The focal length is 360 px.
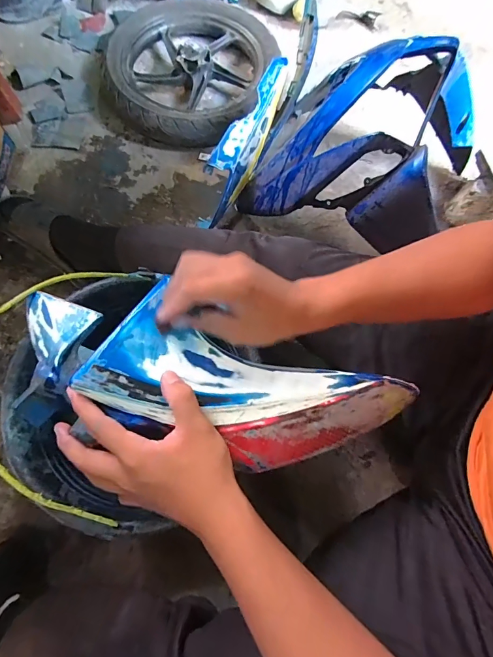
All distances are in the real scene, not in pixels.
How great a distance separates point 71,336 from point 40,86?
0.944m

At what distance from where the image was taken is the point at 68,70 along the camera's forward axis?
0.949 meters

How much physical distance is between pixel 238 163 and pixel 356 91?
0.866 ft

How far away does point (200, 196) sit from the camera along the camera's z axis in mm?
887

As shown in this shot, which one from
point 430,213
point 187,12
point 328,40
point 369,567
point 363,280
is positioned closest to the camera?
point 363,280

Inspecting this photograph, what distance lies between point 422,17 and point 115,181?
1127mm

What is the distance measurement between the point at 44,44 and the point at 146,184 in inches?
23.15

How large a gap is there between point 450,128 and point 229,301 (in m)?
0.828

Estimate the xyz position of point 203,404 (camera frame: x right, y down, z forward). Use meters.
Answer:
(-0.039, 0.067, 0.330)

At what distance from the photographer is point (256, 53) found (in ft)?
3.092

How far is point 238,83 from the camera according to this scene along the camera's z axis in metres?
0.947

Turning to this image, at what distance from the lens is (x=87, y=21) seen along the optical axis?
0.998 meters

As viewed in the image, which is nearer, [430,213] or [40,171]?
[430,213]

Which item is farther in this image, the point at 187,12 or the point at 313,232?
the point at 187,12

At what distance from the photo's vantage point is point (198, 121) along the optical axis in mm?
848

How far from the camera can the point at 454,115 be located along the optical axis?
30.89 inches

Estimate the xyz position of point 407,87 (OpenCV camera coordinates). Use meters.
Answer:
(0.359, -0.538, 0.780)

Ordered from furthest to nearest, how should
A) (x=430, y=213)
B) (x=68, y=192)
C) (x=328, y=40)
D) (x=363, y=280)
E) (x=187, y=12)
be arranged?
(x=328, y=40), (x=187, y=12), (x=68, y=192), (x=430, y=213), (x=363, y=280)

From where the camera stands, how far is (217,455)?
1.023 ft

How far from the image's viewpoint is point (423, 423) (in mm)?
480

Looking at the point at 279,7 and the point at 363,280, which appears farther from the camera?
the point at 279,7

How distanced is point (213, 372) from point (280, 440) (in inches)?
3.51

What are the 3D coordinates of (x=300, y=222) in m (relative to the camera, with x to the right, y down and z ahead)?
(0.129, -0.257, 0.858)
